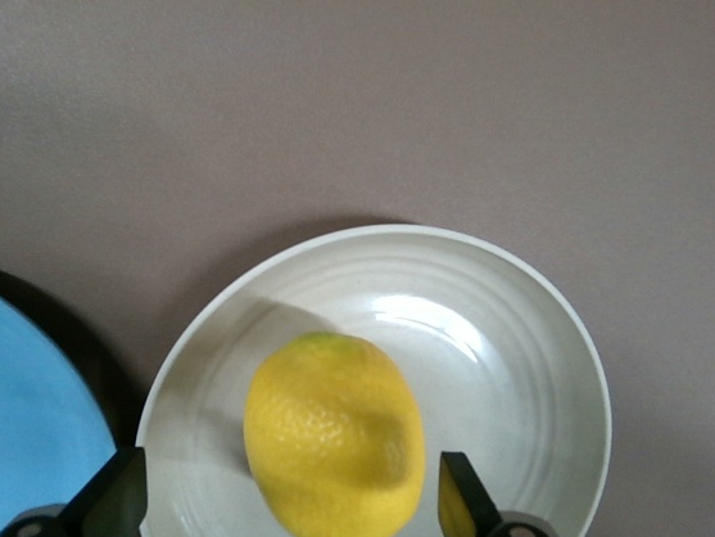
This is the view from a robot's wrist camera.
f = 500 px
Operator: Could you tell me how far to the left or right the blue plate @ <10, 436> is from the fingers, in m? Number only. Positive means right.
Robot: -0.108
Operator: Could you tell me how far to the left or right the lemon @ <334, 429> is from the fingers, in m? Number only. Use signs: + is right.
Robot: +0.013
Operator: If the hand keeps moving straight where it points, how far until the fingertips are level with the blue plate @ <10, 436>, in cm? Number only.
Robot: 2.1
